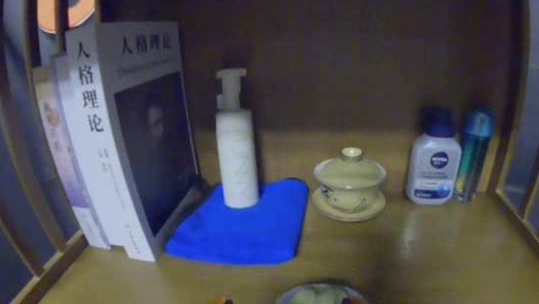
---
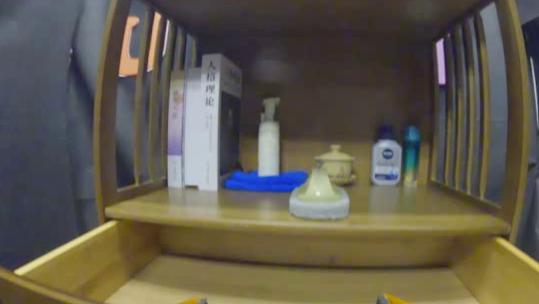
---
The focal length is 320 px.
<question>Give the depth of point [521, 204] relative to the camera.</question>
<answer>0.293 m</answer>
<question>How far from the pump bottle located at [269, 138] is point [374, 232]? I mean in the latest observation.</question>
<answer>0.346 m</answer>
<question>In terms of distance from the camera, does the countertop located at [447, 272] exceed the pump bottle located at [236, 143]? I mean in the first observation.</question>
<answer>No</answer>
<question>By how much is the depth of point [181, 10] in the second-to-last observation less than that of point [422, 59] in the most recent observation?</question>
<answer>0.282 m</answer>
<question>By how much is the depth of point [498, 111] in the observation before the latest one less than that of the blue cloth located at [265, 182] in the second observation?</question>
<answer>0.238 m</answer>
